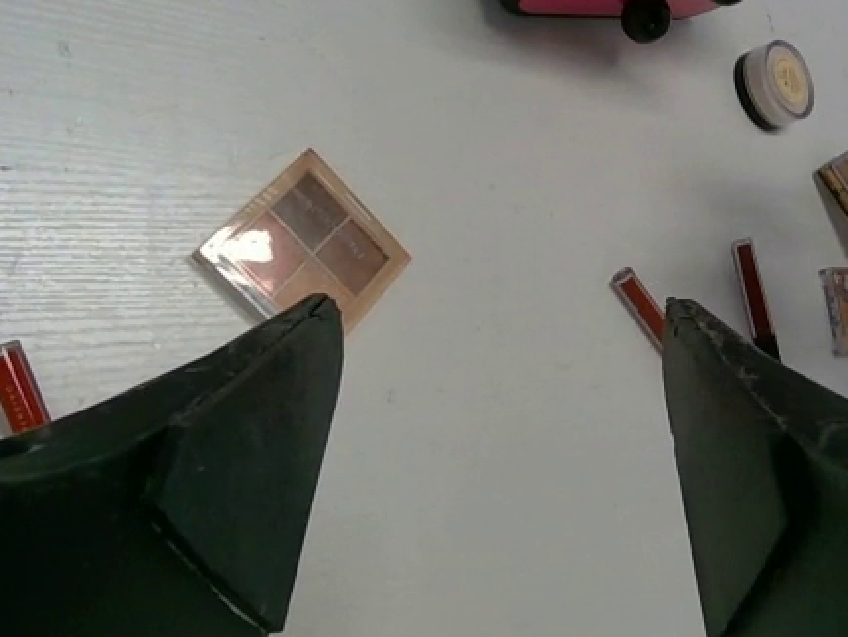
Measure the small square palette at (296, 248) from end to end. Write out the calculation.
Actual size ≈ 6.8 cm
Edge pixels: (251, 200), (360, 318)
Apparent size = √((360 − 251)² + (318 − 200)²) = 161 px
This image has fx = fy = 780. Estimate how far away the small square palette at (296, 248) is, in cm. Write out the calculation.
Distance from the camera = focal length × actual size ÷ apparent size = 780 × 6.8 ÷ 161 = 32.9 cm
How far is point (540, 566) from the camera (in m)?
0.37
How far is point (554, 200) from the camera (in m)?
0.43
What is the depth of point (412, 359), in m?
0.35
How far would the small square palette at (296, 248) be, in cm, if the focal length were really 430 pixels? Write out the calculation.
Distance from the camera = focal length × actual size ÷ apparent size = 430 × 6.8 ÷ 161 = 18.2 cm
